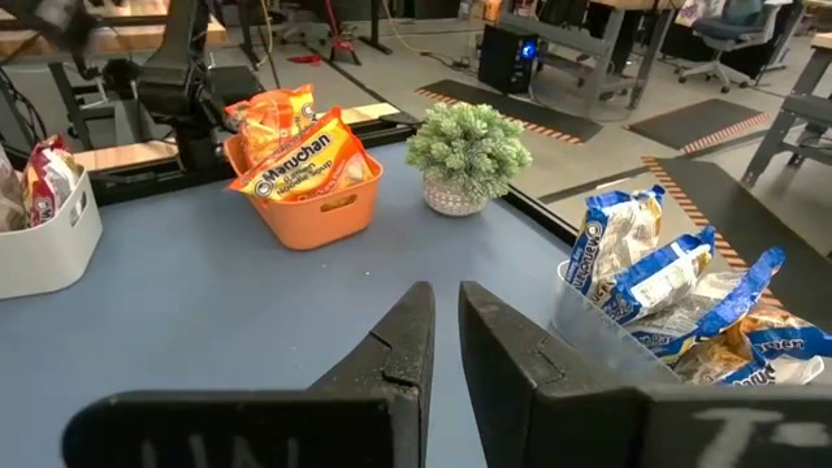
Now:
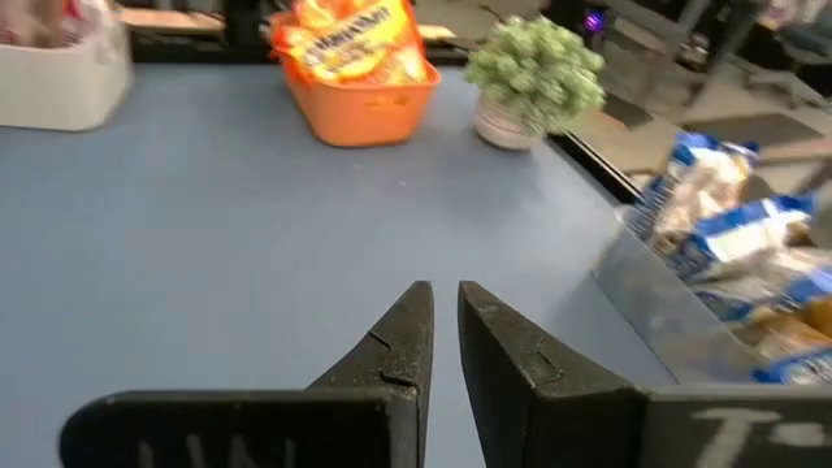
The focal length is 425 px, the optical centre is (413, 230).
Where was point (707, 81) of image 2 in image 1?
[644, 82]
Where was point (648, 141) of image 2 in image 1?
[603, 149]
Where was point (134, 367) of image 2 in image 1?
out of view
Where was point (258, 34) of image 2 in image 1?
[214, 155]
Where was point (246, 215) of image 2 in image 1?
[228, 339]
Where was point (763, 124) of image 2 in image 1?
[703, 111]
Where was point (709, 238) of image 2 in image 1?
[631, 287]
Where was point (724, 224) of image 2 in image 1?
[642, 271]
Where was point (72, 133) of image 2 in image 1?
[54, 292]
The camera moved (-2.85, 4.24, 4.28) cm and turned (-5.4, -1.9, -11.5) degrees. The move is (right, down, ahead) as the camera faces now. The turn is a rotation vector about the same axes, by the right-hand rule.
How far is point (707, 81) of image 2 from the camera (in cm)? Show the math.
In image 1: (644, 82)
Lens distortion: small
With the camera's turn undone = (644, 82) rotated by (5.4, 1.9, 11.5) degrees = (701, 86)
Parallax in x = 701 - 707 = -6 px, too small to triangulate
Depth: about 320.6 cm
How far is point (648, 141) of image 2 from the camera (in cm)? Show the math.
In image 1: (603, 149)
Lens distortion: small
With the camera's turn undone = (603, 149) rotated by (5.4, 1.9, 11.5) degrees = (641, 148)
Parallax in x = 641 - 648 = -7 px, too small to triangulate
Depth: about 269.9 cm
